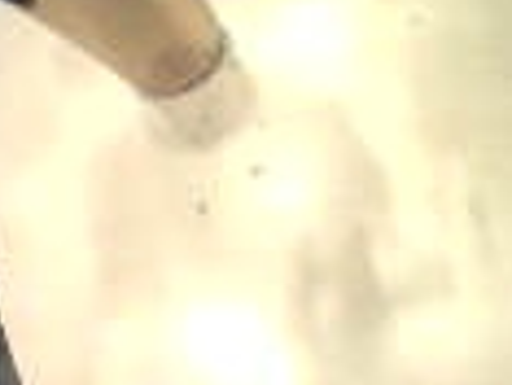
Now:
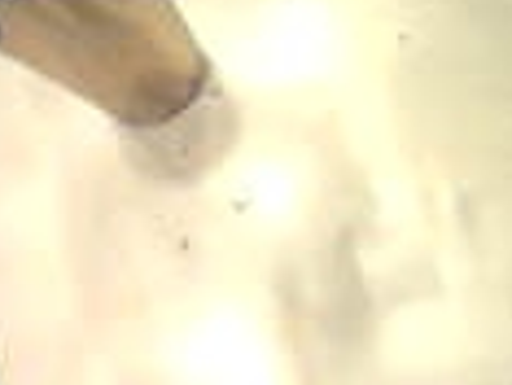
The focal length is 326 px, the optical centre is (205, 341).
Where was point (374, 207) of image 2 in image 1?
[386, 177]
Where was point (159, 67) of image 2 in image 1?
[182, 38]
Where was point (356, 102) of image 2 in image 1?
[369, 79]
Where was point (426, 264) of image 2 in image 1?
[437, 234]
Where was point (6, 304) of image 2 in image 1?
[25, 270]
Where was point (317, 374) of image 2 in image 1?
[328, 340]
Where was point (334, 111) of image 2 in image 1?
[348, 87]
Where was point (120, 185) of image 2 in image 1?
[141, 155]
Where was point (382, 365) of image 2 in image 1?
[394, 332]
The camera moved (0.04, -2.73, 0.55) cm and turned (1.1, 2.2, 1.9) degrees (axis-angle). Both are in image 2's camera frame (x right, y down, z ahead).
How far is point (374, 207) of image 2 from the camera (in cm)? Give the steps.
Match in image 1: (386, 177)
Lens distortion: too large to triangulate
Estimated depth ~ 22.8 cm
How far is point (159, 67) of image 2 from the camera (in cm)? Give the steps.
Match in image 1: (182, 38)
Lens distortion: too large to triangulate
Estimated depth ~ 18.7 cm
